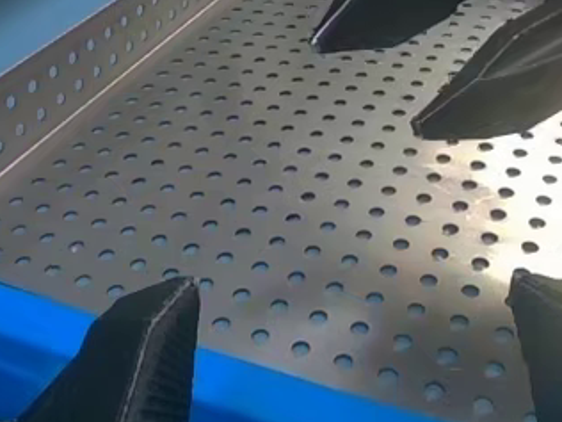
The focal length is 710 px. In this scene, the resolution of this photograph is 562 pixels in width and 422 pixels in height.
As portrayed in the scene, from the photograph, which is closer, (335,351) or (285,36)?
(335,351)

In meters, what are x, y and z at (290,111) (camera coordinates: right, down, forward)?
(0.005, -0.049, 0.355)

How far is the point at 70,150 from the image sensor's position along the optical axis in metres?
0.345

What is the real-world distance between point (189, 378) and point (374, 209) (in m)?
0.201

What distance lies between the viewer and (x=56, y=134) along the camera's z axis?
1.178 feet

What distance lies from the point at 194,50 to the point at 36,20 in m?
0.127

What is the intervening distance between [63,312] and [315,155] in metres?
0.174

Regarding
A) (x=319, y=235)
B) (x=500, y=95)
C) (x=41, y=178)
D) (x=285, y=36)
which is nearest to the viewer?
(x=500, y=95)

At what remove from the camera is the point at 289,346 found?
232mm

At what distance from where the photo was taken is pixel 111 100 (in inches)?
15.05

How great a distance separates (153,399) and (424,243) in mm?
204

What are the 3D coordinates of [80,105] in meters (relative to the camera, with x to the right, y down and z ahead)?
(-0.107, -0.056, 0.376)

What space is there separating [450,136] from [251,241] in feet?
0.385

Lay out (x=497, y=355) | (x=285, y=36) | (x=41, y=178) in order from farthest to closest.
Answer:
(x=285, y=36)
(x=41, y=178)
(x=497, y=355)

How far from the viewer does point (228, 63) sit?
40.4cm

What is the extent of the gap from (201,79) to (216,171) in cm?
9.3

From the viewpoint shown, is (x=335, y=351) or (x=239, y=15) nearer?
(x=335, y=351)

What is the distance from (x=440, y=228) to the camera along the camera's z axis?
27.4 centimetres

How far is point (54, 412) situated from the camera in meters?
0.070

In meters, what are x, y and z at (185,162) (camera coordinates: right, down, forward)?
(-0.044, -0.022, 0.326)

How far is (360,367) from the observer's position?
22.3 cm

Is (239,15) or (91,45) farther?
(239,15)

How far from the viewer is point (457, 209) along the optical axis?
0.284 m
